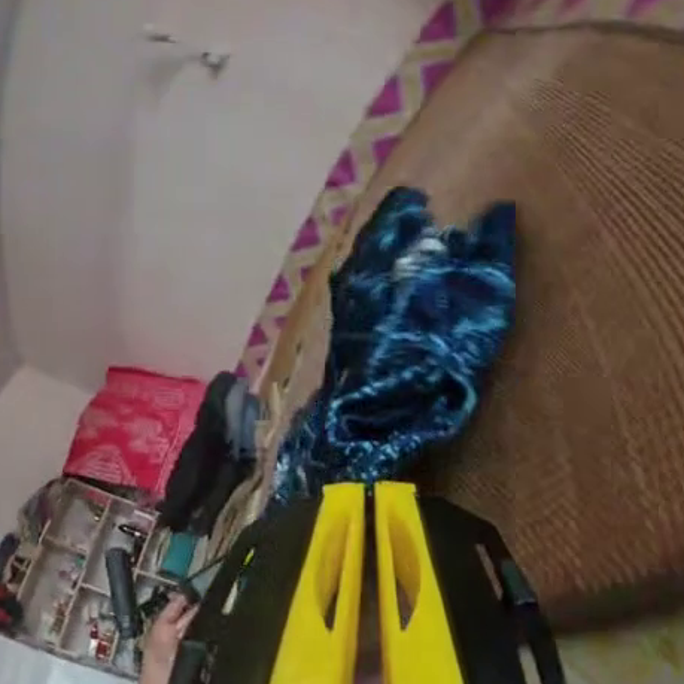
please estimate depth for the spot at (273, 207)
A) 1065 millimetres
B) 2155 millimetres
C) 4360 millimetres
B)
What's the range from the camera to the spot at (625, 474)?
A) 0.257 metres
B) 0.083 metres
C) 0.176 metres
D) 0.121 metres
D)
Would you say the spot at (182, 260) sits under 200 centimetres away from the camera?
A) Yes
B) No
B)
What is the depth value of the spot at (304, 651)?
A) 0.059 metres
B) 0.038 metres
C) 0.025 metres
A)
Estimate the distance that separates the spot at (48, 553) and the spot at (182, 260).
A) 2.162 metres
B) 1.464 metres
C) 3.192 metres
A)
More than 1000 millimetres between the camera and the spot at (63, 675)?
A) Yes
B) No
A)
